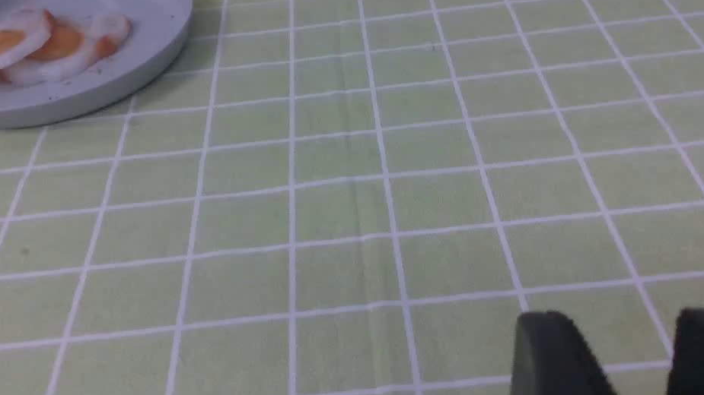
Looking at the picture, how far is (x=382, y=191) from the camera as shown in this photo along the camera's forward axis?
342 millimetres

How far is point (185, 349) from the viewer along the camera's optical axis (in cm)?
28.3

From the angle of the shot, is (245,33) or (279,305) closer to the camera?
(279,305)

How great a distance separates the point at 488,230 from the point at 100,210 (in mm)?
193

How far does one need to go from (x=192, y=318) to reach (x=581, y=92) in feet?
0.80

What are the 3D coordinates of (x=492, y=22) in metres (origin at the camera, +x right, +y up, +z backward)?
(0.090, 0.113, -0.447)

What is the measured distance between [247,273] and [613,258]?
159 mm

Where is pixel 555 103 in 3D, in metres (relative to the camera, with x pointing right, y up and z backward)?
(0.111, 0.052, -0.380)

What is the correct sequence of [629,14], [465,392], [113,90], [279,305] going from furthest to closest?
[629,14]
[113,90]
[279,305]
[465,392]

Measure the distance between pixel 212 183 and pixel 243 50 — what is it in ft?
0.43

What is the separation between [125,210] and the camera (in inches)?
13.67

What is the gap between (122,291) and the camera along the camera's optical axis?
0.31m

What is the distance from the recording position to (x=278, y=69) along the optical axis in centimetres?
43.0

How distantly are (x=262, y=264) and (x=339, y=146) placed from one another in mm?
88

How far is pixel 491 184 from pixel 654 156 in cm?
8.2

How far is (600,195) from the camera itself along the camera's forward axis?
0.33 metres

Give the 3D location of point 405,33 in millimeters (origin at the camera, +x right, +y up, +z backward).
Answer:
(34, 106, -448)

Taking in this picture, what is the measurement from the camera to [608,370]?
0.26m

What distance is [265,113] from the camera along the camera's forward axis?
39.7 centimetres

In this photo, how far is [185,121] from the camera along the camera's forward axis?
39.9cm

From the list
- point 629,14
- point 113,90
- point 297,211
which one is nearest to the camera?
point 297,211

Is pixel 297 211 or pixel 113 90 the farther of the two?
pixel 113 90

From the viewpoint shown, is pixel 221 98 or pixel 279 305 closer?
pixel 279 305
